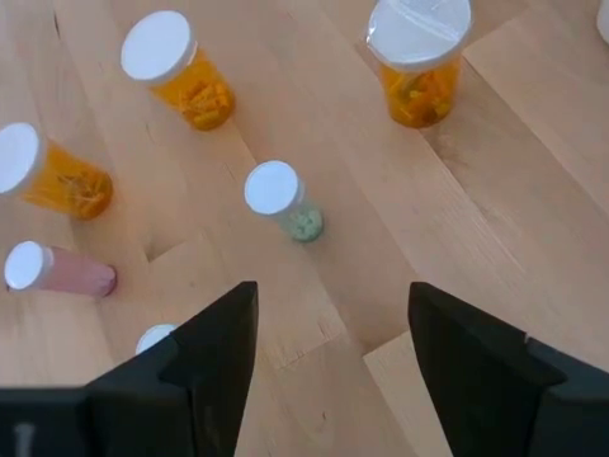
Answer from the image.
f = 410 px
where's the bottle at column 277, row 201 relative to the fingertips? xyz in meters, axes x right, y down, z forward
(-0.019, -0.030, 0.077)
